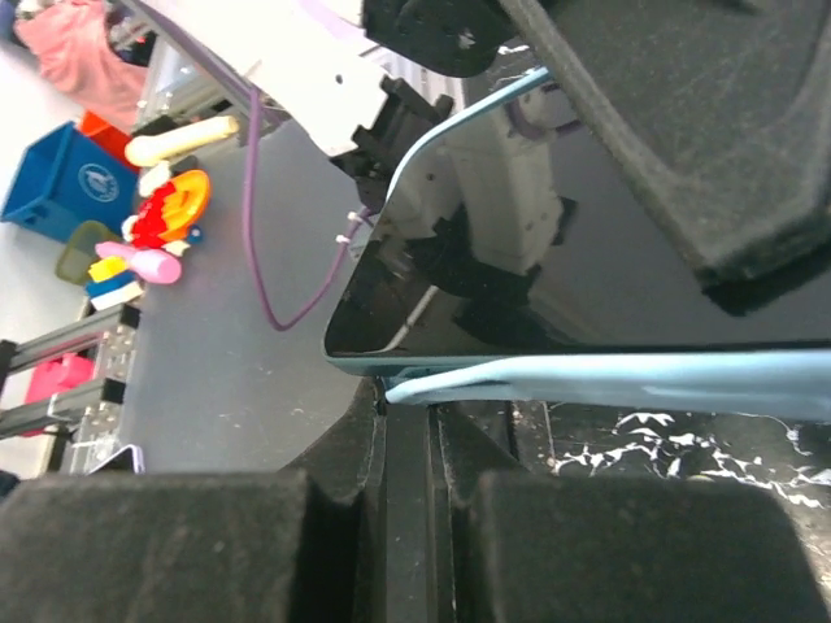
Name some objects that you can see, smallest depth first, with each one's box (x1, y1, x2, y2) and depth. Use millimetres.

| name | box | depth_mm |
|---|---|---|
| pink plastic toy | [96, 241, 182, 284] | 669 |
| orange plastic toy | [130, 170, 212, 248] | 680 |
| red plastic object | [131, 182, 177, 249] | 697 |
| red plastic object | [22, 353, 95, 437] | 708 |
| yellow cylindrical object | [125, 116, 239, 167] | 812 |
| pink cloth | [16, 0, 147, 132] | 1042 |
| blue plastic bin | [0, 122, 138, 243] | 1933 |
| red plastic object | [78, 112, 139, 173] | 2071 |

